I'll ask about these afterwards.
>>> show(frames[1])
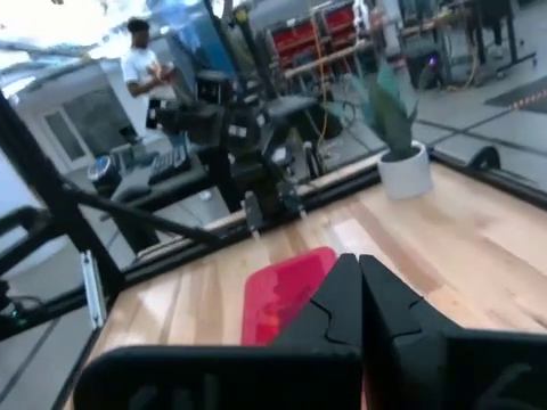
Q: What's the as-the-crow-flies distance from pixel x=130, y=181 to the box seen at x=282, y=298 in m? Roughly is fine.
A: 1.2
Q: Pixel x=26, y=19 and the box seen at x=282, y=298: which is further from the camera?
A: pixel x=26, y=19
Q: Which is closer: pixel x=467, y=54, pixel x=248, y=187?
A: pixel x=248, y=187
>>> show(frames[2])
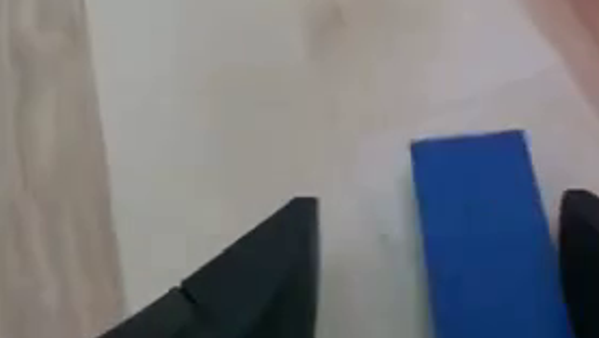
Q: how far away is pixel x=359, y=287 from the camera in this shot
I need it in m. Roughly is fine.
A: 0.1
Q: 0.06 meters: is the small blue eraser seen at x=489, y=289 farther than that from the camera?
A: Yep
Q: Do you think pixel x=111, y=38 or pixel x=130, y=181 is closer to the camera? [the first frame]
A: pixel x=130, y=181
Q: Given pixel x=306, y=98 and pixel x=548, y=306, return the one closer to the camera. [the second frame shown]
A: pixel x=548, y=306
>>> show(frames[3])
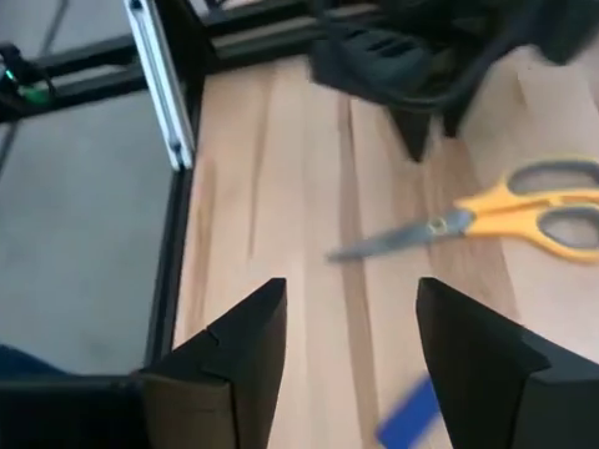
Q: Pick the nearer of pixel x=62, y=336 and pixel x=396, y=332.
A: pixel x=396, y=332
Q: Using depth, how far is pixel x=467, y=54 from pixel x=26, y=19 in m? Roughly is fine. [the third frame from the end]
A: 5.0
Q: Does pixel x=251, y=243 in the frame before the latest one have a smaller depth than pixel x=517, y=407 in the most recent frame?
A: Nope
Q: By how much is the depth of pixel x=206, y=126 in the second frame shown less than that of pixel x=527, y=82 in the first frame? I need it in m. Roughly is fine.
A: 3.7
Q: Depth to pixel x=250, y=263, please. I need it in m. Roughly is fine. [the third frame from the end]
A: 0.7
